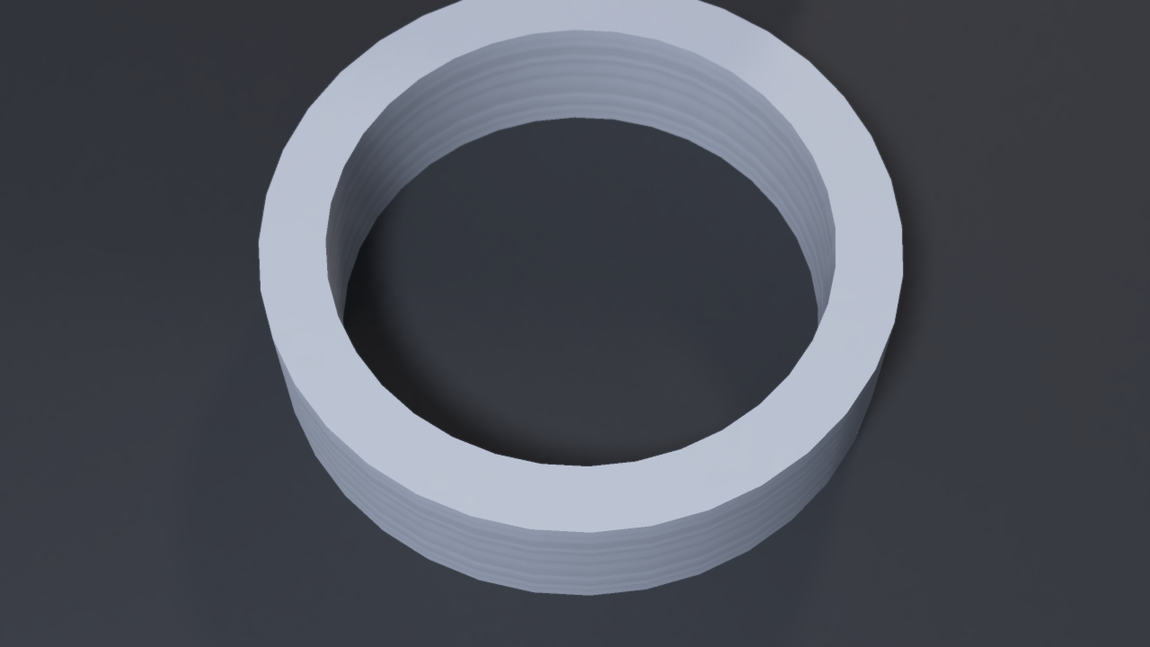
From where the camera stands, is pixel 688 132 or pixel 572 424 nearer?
pixel 572 424

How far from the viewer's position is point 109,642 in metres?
0.278

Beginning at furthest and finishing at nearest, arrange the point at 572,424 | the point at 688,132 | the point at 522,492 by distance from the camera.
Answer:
the point at 688,132
the point at 572,424
the point at 522,492

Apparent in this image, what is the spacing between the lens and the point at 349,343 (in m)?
0.274

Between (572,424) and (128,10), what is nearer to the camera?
(572,424)

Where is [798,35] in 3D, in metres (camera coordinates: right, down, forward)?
(0.039, -0.050, 0.331)

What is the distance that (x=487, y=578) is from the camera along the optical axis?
0.281m

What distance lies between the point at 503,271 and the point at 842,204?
0.187 ft

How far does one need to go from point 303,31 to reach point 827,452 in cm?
12.3

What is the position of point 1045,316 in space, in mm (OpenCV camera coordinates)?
(75, -1, 304)

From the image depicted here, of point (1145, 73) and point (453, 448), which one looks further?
point (1145, 73)

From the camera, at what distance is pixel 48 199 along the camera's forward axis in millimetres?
315

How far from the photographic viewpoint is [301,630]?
0.279 m

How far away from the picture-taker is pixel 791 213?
308mm

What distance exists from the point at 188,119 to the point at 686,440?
0.102 m

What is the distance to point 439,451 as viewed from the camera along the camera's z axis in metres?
0.266

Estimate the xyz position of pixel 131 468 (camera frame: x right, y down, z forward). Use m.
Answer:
(-0.068, 0.022, 0.291)

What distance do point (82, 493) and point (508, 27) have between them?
0.322 ft

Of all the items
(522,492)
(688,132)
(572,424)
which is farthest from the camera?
(688,132)

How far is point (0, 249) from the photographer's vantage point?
0.310 meters

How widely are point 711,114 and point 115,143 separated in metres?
0.100

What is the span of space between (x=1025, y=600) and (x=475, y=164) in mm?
113

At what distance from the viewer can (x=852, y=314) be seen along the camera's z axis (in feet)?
0.907
